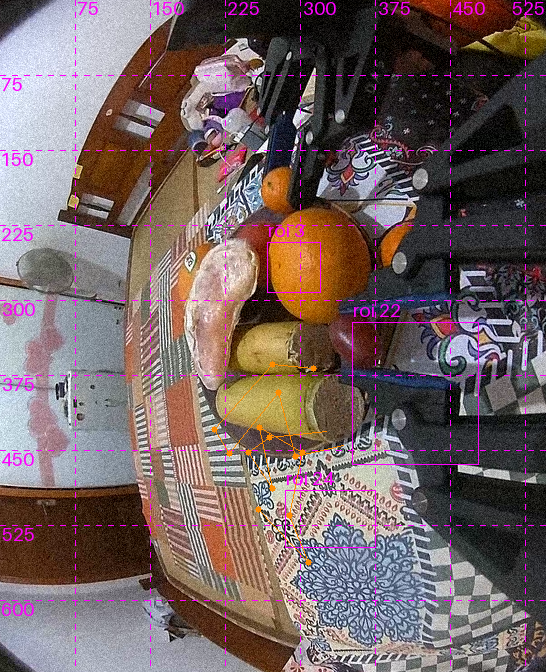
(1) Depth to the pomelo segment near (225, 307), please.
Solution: 171 mm
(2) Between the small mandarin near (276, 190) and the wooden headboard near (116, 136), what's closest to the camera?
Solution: the small mandarin
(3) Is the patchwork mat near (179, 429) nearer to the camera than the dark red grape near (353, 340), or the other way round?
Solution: the dark red grape
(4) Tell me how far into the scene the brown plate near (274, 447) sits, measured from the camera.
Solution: 184 mm
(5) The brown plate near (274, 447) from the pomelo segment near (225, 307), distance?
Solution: 102 mm
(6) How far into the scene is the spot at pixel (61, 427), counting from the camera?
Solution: 1411 mm
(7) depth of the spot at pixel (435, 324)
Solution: 136 mm
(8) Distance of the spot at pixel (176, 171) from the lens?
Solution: 1105 mm
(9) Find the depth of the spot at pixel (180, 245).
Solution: 868 mm
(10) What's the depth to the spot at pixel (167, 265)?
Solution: 927 mm
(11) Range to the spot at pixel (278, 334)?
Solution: 163 mm
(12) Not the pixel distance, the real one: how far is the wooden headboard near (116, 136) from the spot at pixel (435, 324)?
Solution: 1463 mm
